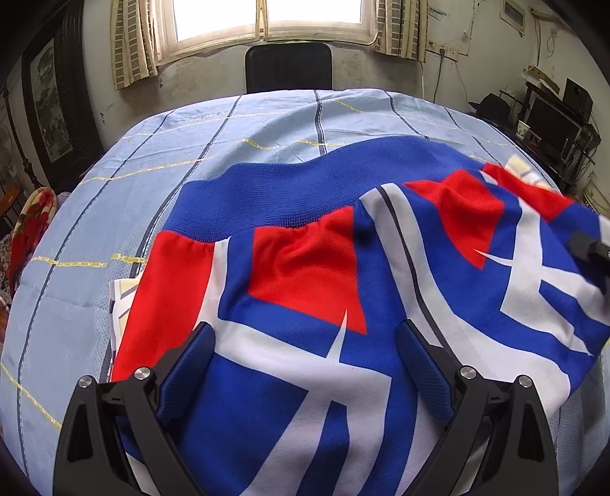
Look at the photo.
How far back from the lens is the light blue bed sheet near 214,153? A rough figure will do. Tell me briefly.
26 centimeters or so.
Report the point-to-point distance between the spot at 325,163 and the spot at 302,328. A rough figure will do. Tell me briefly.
11 centimeters
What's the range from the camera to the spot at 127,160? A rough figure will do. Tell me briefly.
28 centimeters.
